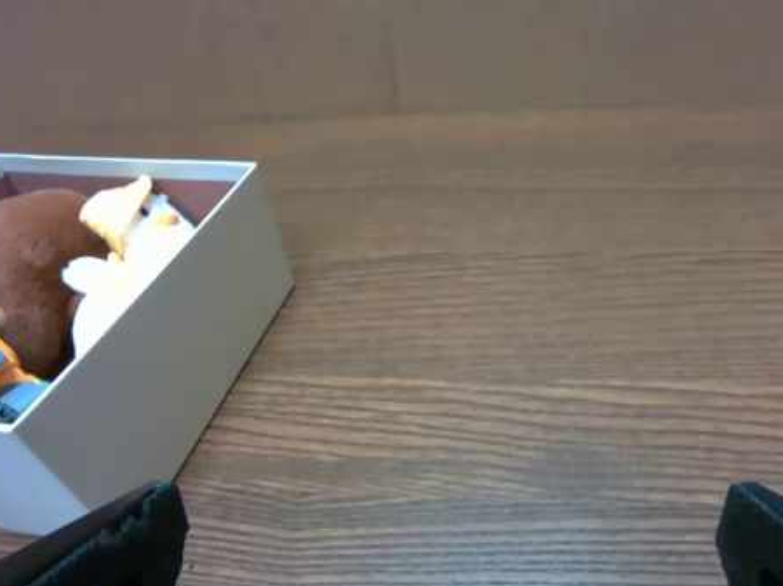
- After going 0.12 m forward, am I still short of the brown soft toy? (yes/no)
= yes
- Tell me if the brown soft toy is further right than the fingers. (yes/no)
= no
